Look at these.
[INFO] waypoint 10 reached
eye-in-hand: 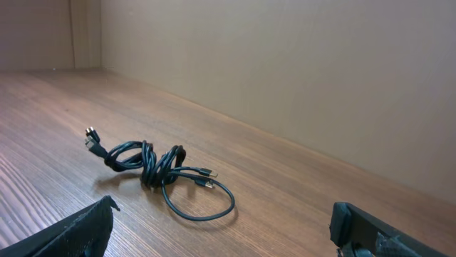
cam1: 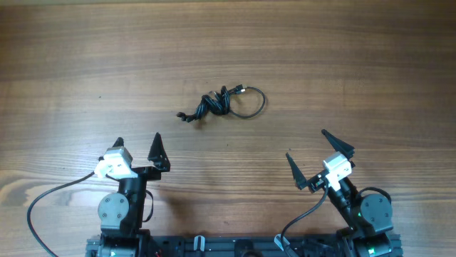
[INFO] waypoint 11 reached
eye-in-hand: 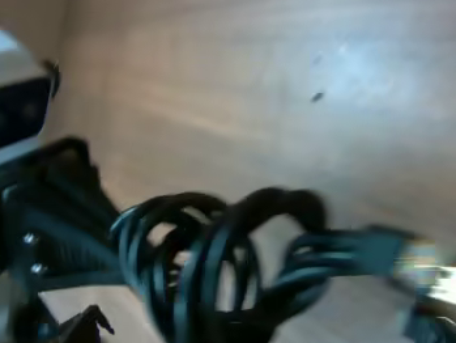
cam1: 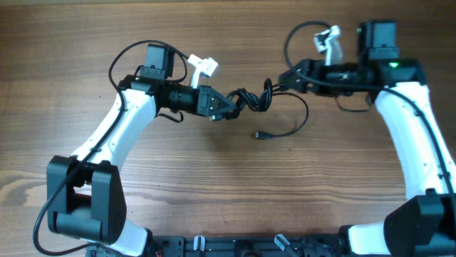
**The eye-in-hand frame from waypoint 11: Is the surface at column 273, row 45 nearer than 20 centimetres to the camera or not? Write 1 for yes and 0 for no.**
0

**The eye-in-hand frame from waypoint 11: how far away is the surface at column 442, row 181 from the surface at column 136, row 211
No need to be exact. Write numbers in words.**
Twenty-one centimetres.

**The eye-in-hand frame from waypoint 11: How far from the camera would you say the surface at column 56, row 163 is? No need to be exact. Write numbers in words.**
Twenty-five centimetres.

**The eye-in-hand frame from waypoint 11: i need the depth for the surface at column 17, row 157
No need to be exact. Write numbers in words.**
Twenty-five centimetres.

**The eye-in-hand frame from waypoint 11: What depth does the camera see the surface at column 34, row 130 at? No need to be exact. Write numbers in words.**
Twenty-four centimetres.

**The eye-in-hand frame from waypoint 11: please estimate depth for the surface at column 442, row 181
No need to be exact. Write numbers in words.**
Twenty-eight centimetres.

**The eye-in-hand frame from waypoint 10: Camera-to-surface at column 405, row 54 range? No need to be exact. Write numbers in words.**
Forty-seven centimetres.

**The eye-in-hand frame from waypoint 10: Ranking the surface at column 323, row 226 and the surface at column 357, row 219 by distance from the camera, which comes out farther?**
The surface at column 323, row 226.

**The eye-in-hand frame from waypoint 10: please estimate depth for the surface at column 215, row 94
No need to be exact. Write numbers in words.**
Seventy-four centimetres.

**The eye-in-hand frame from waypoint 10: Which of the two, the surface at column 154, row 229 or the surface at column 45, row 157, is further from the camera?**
The surface at column 45, row 157.

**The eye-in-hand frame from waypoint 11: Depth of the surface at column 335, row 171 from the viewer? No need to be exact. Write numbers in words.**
Thirty-five centimetres.

